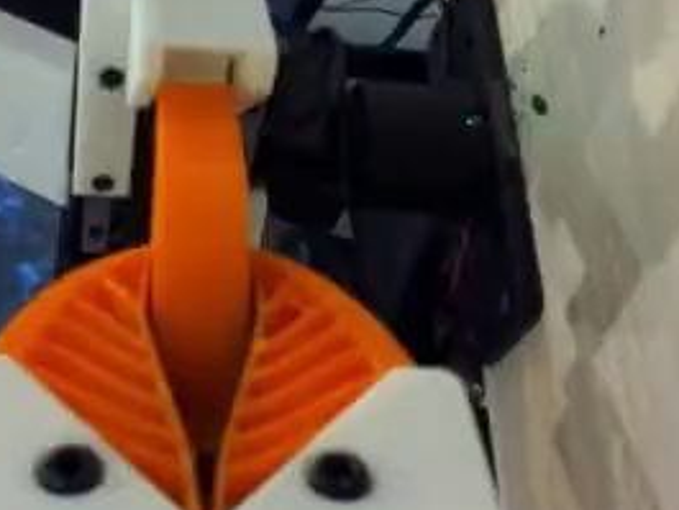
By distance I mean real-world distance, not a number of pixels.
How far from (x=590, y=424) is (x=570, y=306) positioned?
0.156 feet

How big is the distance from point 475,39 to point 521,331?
0.494 ft

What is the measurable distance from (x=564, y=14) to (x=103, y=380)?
31.3 centimetres

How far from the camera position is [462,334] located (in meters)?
0.479

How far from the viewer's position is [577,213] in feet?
1.280

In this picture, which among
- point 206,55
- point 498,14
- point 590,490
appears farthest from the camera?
point 498,14

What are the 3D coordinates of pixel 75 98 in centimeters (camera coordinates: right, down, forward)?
(-8.5, -5.1, 29.3)

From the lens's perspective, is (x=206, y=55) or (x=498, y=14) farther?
(x=498, y=14)

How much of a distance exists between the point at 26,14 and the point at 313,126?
0.419 ft

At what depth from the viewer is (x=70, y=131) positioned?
305mm

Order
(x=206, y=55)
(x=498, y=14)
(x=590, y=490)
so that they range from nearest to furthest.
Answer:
(x=206, y=55), (x=590, y=490), (x=498, y=14)

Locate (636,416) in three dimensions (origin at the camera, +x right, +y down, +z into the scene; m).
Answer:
(0.098, 0.054, 0.339)

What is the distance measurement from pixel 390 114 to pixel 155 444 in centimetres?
31.0

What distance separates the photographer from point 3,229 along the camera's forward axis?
2390 mm

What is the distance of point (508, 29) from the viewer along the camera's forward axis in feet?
1.538

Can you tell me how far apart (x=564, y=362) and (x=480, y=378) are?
83 mm

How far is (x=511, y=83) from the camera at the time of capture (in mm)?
460

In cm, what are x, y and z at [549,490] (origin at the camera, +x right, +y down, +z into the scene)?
(8.1, 9.3, 39.5)

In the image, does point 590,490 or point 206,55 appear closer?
point 206,55

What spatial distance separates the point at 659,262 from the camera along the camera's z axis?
33.2cm

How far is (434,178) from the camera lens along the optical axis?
44.0 cm

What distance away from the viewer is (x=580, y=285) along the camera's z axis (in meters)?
0.384
